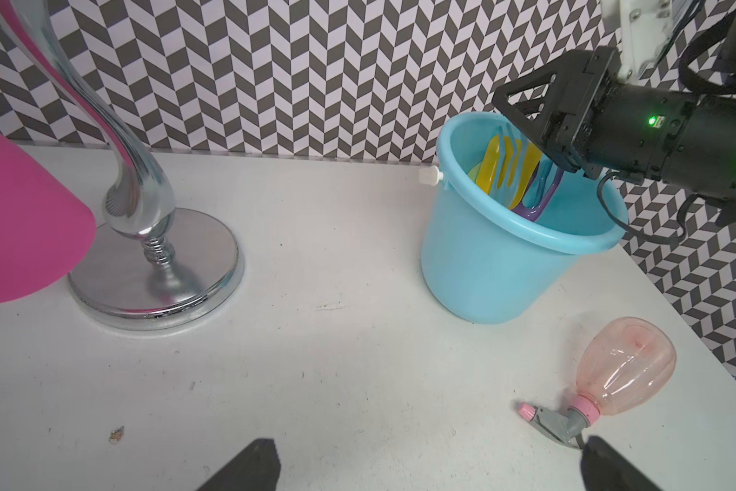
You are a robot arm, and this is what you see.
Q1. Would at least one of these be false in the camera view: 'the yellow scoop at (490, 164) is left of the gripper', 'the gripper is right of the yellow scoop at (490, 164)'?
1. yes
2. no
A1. 1

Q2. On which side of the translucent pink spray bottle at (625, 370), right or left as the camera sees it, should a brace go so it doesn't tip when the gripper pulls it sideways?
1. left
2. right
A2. 1

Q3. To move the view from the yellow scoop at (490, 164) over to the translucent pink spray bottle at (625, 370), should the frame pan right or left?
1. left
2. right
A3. 2

